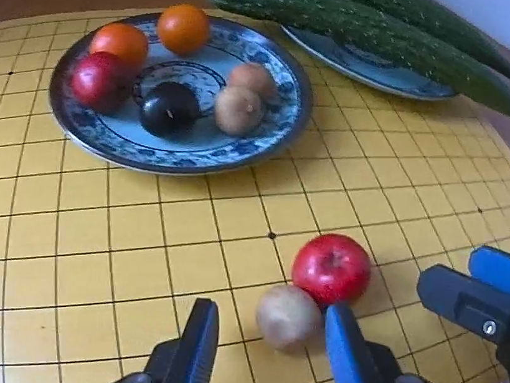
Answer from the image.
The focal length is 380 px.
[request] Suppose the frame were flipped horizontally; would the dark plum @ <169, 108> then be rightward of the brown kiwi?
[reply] yes
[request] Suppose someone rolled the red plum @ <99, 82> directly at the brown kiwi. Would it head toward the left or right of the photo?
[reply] right
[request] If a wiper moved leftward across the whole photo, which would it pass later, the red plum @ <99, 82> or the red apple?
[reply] the red plum
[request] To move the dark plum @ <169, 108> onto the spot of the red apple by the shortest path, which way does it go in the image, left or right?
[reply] right
